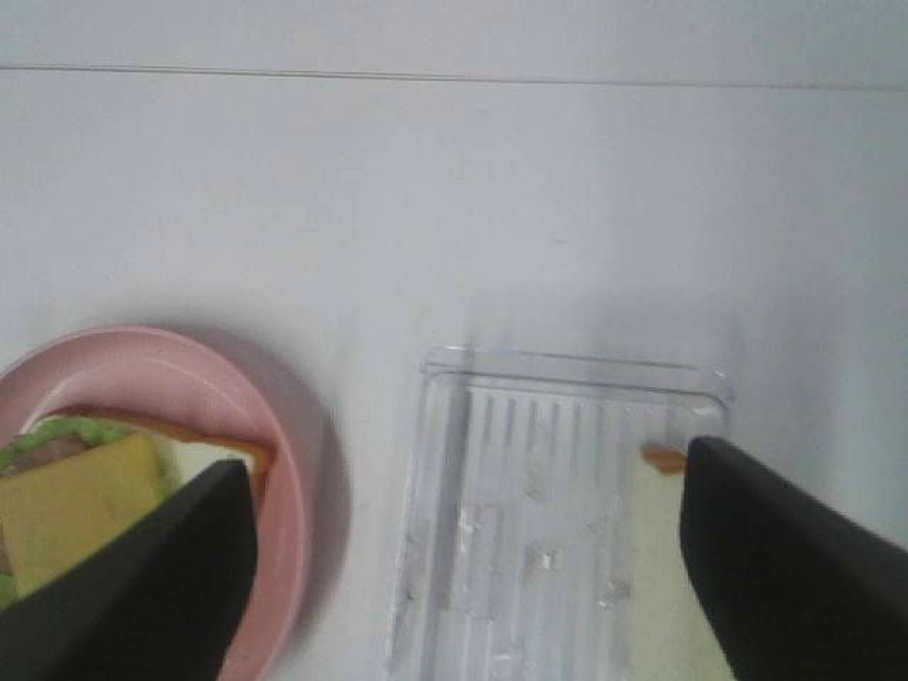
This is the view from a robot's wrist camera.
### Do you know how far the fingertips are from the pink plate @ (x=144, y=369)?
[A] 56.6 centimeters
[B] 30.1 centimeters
[B] 30.1 centimeters

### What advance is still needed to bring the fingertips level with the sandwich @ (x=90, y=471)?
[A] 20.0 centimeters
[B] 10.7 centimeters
[A] 20.0 centimeters

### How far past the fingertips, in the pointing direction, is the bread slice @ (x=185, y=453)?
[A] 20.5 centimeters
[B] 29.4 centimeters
[A] 20.5 centimeters

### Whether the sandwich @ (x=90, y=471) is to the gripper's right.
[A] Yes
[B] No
[B] No

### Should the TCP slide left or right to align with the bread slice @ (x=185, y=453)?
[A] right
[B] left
[B] left

